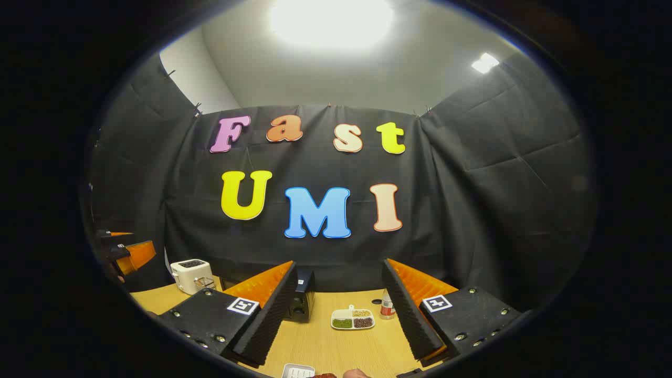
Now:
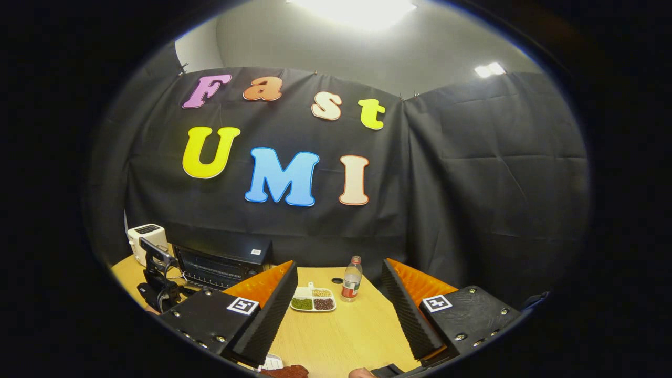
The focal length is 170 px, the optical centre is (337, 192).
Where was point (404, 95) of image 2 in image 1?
[418, 112]
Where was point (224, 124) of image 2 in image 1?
[255, 167]
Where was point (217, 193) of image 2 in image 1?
[258, 231]
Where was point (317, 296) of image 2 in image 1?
[357, 316]
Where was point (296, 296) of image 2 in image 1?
[336, 317]
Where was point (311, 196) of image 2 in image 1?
[346, 227]
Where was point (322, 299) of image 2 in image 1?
[362, 318]
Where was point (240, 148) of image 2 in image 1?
[274, 190]
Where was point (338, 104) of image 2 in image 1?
[358, 134]
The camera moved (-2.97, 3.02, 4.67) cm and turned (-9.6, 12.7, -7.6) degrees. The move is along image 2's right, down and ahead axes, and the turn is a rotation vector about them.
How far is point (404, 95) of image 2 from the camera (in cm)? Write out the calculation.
In image 1: (418, 112)
Lens distortion: too large to triangulate
Depth ≈ 114.0 cm
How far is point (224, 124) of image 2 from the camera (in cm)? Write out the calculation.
In image 1: (255, 167)
Lens distortion: too large to triangulate
Depth ≈ 66.8 cm
